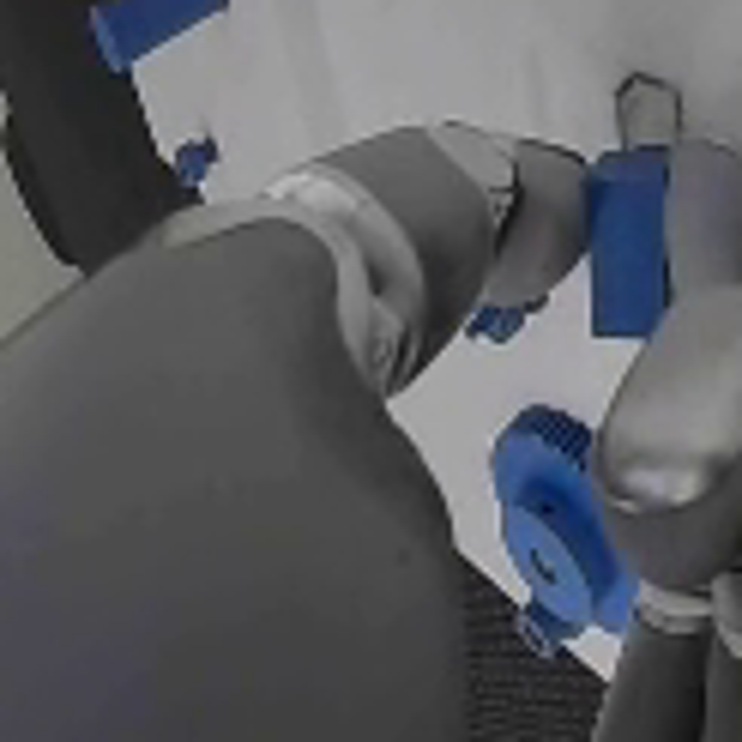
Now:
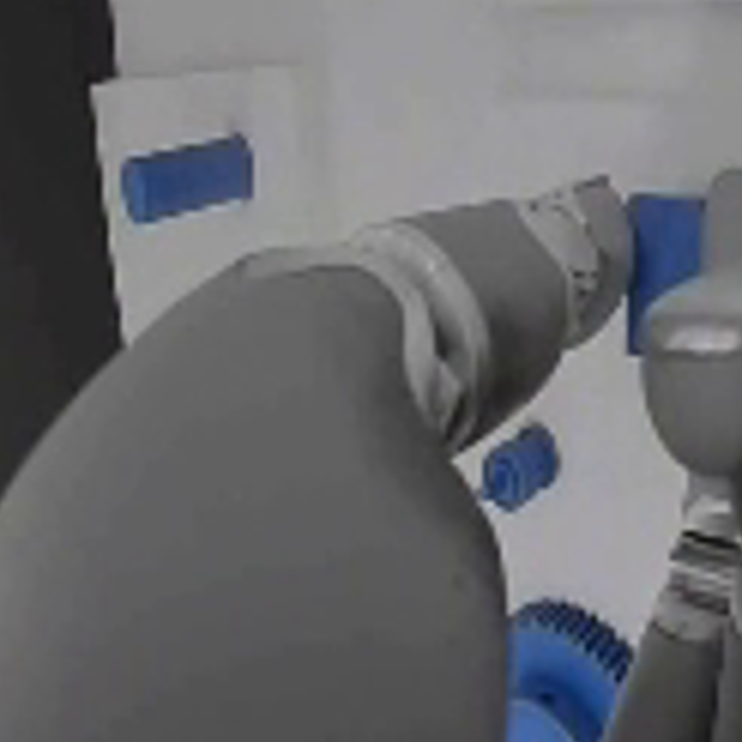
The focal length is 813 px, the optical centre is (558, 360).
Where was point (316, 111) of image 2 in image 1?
out of view
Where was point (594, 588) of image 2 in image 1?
[579, 402]
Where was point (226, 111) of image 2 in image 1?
out of view
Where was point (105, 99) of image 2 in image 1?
out of view
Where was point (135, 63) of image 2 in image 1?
out of view
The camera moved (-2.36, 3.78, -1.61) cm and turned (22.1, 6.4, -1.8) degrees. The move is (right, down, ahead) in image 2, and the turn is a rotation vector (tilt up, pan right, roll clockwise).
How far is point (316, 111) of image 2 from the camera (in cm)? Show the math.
Match in image 1: out of view, so can't triangulate
Depth by eye ≈ 21.3 cm
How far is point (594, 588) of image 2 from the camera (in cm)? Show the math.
Match in image 1: (579, 402)
Lens distortion: too large to triangulate
Depth by eye ≈ 18.8 cm
